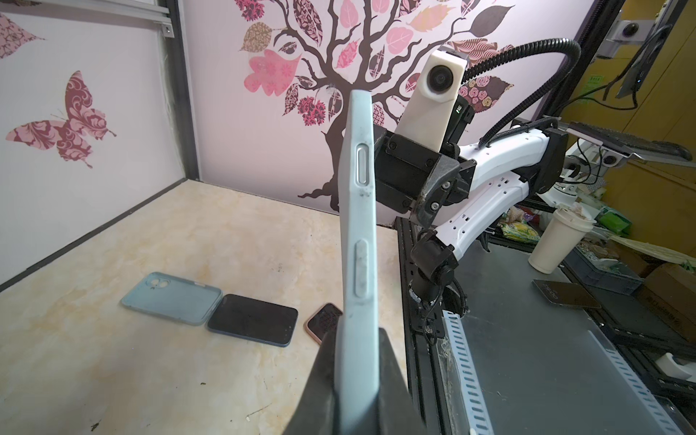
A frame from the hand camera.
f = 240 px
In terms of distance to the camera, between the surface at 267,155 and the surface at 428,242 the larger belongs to the surface at 267,155.
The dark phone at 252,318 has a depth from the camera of 0.451 meters.
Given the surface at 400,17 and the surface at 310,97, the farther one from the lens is the surface at 310,97.
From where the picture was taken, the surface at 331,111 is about 0.750 meters away.
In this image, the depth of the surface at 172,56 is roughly 0.709 meters.
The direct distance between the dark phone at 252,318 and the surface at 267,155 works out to 0.536 meters.
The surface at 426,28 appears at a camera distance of 0.635 meters.
